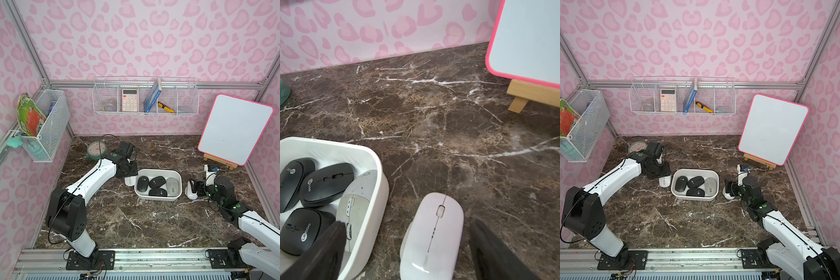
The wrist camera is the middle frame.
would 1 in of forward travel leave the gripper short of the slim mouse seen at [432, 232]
yes
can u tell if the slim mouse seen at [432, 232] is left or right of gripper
Right.
